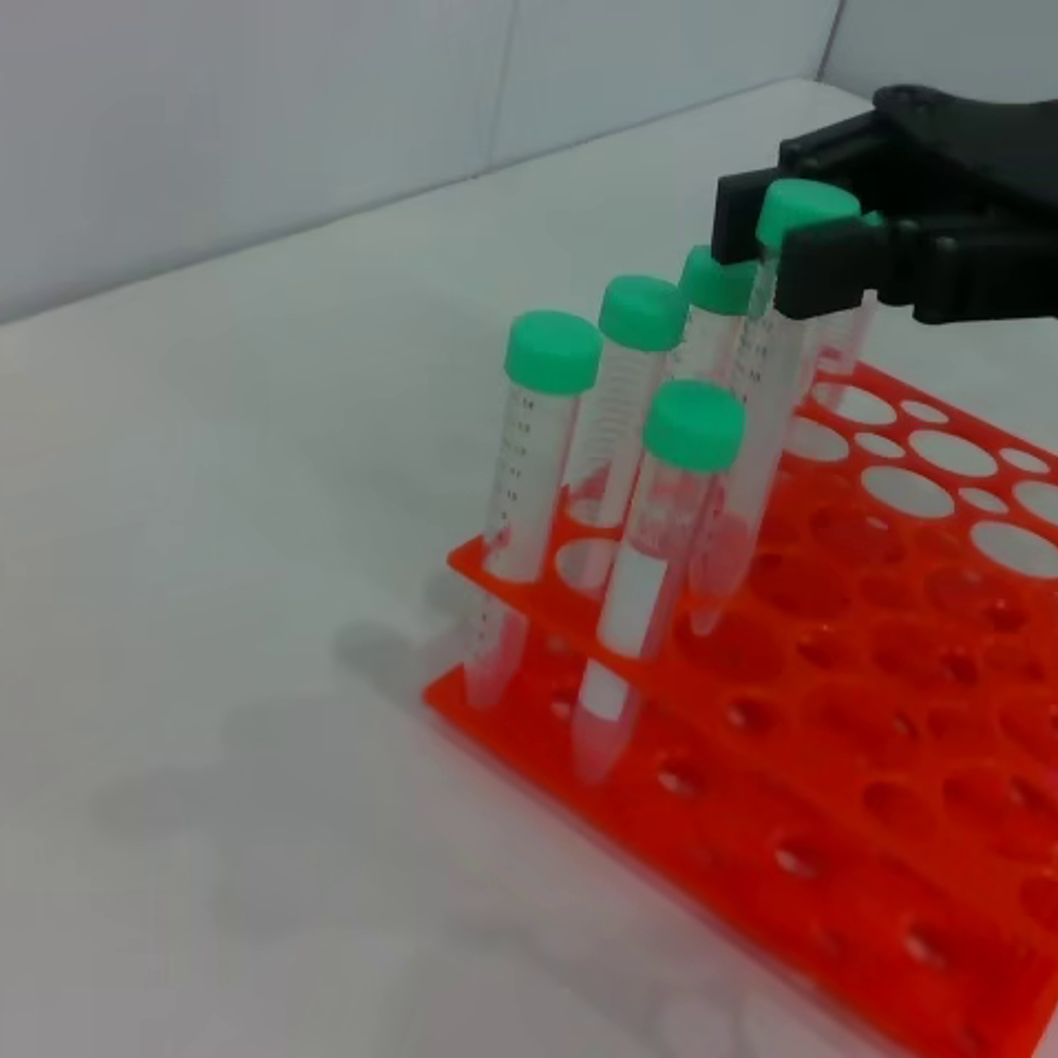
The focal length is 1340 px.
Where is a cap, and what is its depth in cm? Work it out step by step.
Position in the image: (694, 422)
Edges: (648, 413), (740, 436)
Size in pixels = √((740 − 648)² + (436 − 413)²) = 95 px
Real size ≈ 2.0 cm
Depth = focal length × real size ÷ size in pixels = 1340 × 2.0 ÷ 95 = 28.2 cm
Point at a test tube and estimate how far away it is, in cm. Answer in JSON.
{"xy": [553, 350], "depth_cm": 28.7}
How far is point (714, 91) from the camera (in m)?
0.86
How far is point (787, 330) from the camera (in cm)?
31.2
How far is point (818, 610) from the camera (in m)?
0.35
